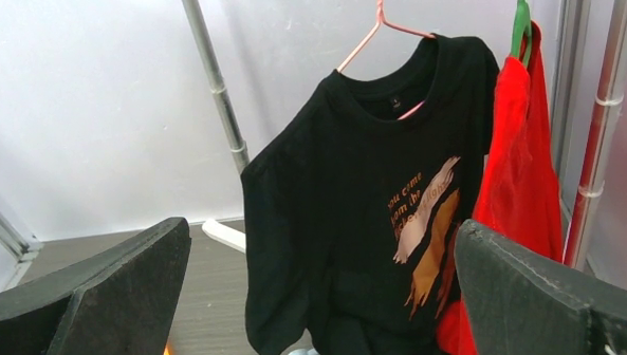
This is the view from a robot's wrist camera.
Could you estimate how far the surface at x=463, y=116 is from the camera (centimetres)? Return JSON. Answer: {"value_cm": 60.9}
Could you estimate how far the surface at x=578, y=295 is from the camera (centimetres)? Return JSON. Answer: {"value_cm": 8.2}
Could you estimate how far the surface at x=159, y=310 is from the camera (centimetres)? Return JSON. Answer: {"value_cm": 12.6}
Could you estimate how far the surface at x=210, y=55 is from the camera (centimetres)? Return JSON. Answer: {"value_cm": 61.9}
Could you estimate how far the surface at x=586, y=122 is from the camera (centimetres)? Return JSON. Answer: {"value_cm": 70.3}
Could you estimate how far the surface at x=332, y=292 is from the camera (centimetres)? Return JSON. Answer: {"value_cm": 55.4}
